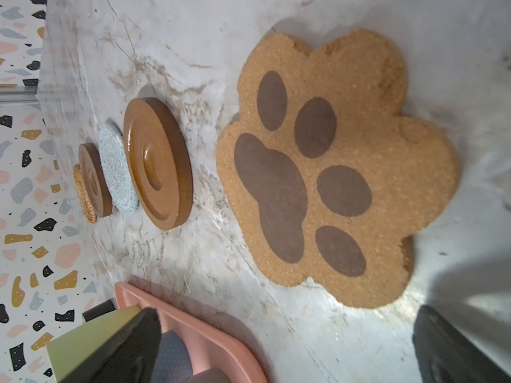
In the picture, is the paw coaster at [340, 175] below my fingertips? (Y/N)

N.

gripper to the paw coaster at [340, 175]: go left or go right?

right

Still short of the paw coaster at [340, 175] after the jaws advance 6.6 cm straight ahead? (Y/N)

N.

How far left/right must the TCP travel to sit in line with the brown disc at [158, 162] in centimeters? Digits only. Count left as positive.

10.5

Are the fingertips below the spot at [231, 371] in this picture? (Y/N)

N.

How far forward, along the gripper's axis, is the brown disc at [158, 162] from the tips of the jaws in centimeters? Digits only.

14.0

